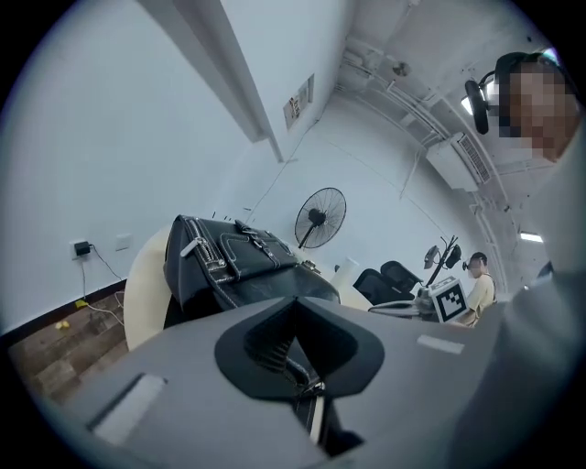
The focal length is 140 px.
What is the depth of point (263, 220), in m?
1.75
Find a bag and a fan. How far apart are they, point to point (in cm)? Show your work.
Bag: at (221, 266), depth ≈ 15.4 cm
Fan: at (320, 217), depth ≈ 157.5 cm
Difference in the image plane ≈ 44.5 cm
Depth difference = 157.5 - 15.4 = 142.1 cm
Straight-line distance = √(difference in the image plane² + depth difference²) = √(44.5² + 142.1²) = 148.9 cm
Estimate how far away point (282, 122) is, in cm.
103.9
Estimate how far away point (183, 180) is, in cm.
67.9
